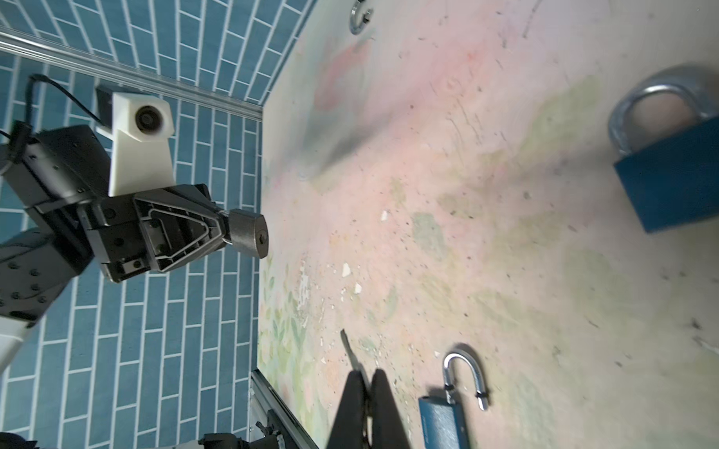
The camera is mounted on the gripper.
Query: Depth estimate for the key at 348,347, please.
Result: about 31.5 centimetres
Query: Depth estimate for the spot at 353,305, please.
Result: about 33.2 centimetres
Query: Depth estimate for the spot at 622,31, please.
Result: about 13.8 centimetres
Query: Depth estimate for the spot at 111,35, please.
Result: about 59.2 centimetres
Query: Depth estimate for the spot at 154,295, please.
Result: about 66.0 centimetres
